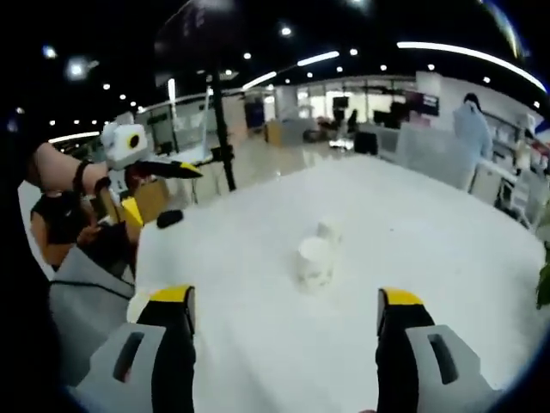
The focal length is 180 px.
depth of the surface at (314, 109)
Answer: The estimated depth of the surface at (314, 109) from the camera is 4.99 m.
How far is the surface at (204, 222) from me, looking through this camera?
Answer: The estimated depth of the surface at (204, 222) from the camera is 0.49 m.
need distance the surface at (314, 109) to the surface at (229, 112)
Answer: A straight line from the surface at (314, 109) to the surface at (229, 112) would be 2.64 m long.
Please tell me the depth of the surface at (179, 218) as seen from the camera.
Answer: The surface at (179, 218) is at a depth of 0.51 m.
